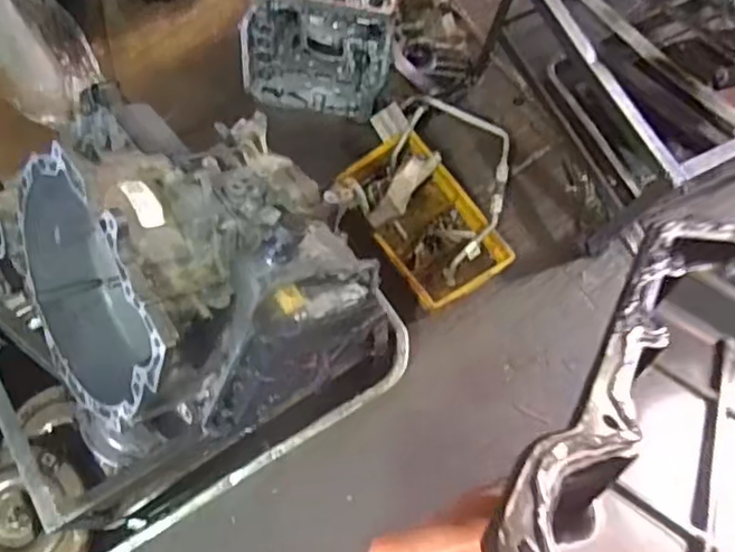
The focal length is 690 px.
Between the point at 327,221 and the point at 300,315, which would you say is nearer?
the point at 300,315

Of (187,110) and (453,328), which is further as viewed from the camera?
(187,110)

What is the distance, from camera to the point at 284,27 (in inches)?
63.04

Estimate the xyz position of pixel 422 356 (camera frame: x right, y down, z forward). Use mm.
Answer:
(107, 163, 1407)

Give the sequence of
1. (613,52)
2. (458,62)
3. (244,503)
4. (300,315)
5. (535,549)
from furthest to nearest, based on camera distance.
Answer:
(458,62)
(613,52)
(244,503)
(300,315)
(535,549)

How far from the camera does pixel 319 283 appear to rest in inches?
32.91

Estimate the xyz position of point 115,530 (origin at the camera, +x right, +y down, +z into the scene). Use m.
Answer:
(-0.451, 0.455, 1.173)

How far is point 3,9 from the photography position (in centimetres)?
134.3

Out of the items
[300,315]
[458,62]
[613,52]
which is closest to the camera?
[300,315]

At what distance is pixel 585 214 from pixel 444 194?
294 mm

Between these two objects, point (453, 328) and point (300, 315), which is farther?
point (453, 328)

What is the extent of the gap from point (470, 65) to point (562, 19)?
1.162 feet

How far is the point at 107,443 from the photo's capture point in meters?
1.14

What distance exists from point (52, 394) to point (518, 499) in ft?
4.09

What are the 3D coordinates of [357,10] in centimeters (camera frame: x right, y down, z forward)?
(-2.5, -52.1, 140.0)

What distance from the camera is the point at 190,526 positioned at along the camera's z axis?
1.29 m

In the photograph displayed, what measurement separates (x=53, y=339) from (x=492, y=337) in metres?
0.83

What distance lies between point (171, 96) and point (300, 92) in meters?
0.30

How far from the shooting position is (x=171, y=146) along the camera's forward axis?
958mm

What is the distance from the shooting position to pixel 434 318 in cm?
141.6

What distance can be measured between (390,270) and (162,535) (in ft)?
2.27

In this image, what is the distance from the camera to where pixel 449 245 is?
4.889 ft

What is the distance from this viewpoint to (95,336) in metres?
0.98
